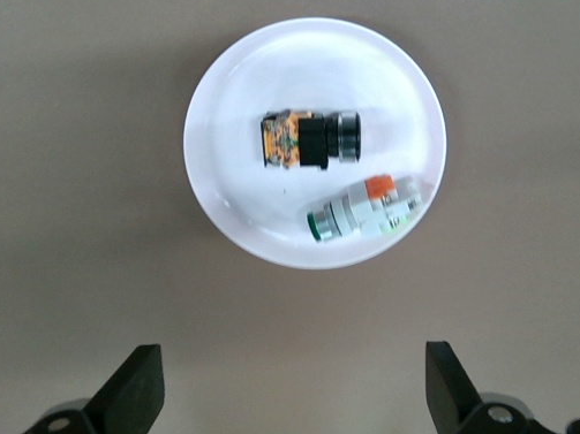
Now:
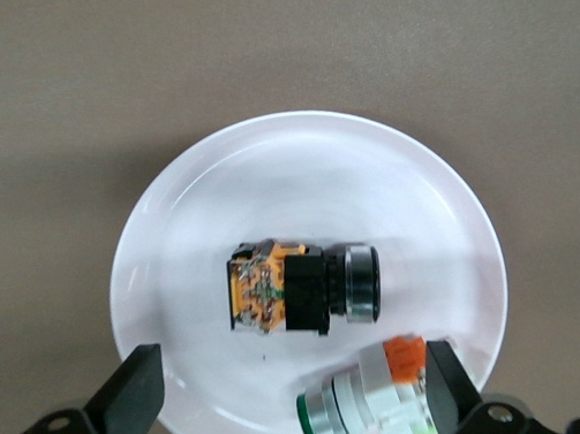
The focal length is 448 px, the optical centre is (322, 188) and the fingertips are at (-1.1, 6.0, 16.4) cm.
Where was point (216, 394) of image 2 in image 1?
[253, 214]
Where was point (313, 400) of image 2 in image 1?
[318, 214]
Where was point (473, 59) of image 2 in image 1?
out of view
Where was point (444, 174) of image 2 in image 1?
[406, 63]
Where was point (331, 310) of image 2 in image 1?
[329, 153]
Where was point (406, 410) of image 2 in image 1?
[377, 216]
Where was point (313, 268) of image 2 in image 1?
[317, 127]
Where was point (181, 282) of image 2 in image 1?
[228, 139]
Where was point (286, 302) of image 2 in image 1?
[300, 148]
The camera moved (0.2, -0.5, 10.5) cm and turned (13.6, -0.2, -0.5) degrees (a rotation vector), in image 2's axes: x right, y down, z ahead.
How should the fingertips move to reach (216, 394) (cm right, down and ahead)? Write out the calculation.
Same point in image 1: (253, 214)
Lens distortion: small
With the camera's turn undone = (253, 214) rotated by (-13.6, 0.2, 0.5) degrees = (251, 324)
Disparity in y = 324 - 394 = -70 px
Pixels from centre = 324 - 188 = 136 px
Depth = (focal length * move down - pixels from centre * move ahead) / disparity = (448 * (-0.5) - 136 * 10.5) / (-70) = (-224 - 1428) / (-70) = -1652 / (-70) = 23.6 cm
Right of the camera: about -5.7 cm
Down from the camera: about 11.0 cm
Offset = (right, down, depth) - fingertips = (-5.7, 11.0, 23.6) - (-1.1, 6.0, 16.4) = (-4.6, 5.0, 7.2) cm
Would the fingertips close on that exact spot? no
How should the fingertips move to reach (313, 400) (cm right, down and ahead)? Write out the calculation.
Same point in image 1: (318, 214)
Lens distortion: small
With the camera's turn undone = (318, 214) rotated by (-13.6, 0.2, 0.5) degrees = (319, 324)
Disparity in y = 324 - 400 = -76 px
Pixels from centre = 324 - 188 = 136 px
Depth = (focal length * move down - pixels from centre * move ahead) / disparity = (448 * (-0.5) - 136 * 10.5) / (-76) = (-224 - 1428) / (-76) = -1652 / (-76) = 21.7 cm
Right of the camera = (x - centre x) * depth / focal length = (313 - 322) * 21.7 / 448 = -0.4 cm
Down from the camera = (y - centre y) * depth / focal length = (400 - 188) * 21.7 / 448 = 10.3 cm
Offset = (right, down, depth) - fingertips = (-0.4, 10.3, 21.7) - (-1.1, 6.0, 16.4) = (0.7, 4.3, 5.3) cm
Would the fingertips close on that exact spot? no
